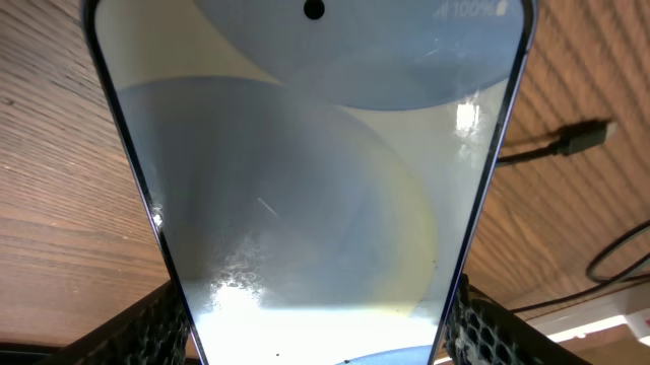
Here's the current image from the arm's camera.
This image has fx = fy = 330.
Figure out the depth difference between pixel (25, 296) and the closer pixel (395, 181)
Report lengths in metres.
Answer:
0.149 m
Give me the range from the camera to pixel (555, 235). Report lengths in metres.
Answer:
0.250 m
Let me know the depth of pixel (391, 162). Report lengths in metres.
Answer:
0.068 m
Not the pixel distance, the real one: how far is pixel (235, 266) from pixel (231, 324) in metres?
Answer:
0.024 m
